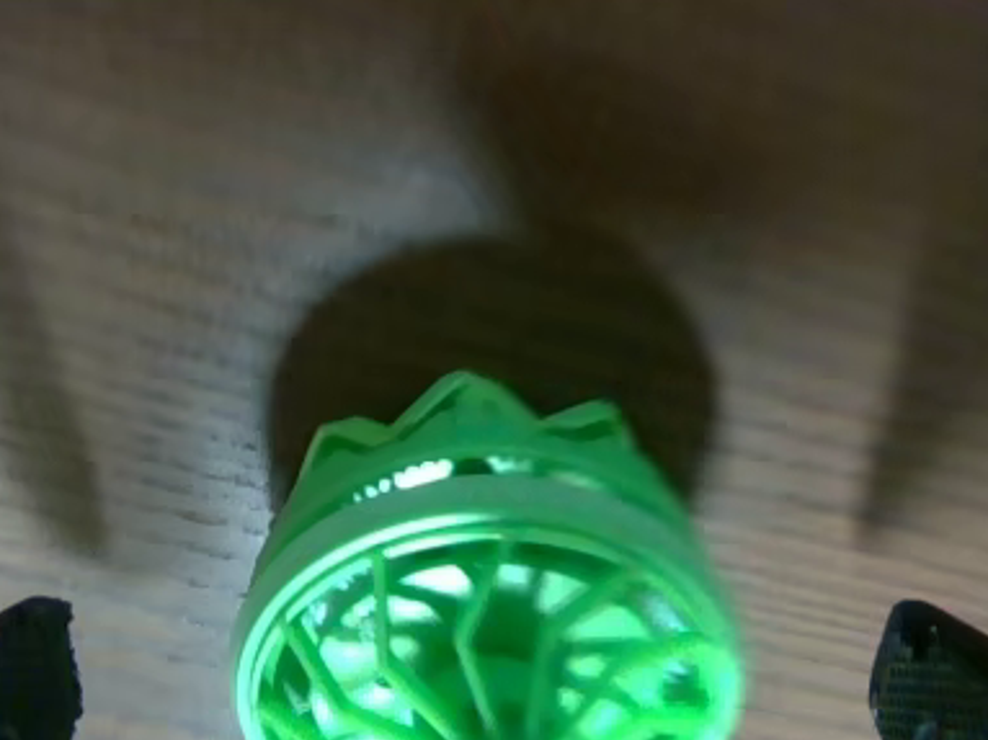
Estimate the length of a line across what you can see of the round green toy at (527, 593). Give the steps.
True size ≈ 4.2 cm
Edges: (251, 593), (718, 593)
Size in the image = 718 - 251 = 467 px
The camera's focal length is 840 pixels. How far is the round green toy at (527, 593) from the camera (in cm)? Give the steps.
Depth = focal length · true size / size in the image = 840 · 4.2 / 467 = 7.6 cm
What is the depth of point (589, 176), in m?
0.082
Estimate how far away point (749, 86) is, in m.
0.078
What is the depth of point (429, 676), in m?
0.075
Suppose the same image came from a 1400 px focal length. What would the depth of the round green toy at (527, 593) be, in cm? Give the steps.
Depth = focal length · true size / size in the image = 1400 · 4.2 / 467 = 12.6 cm
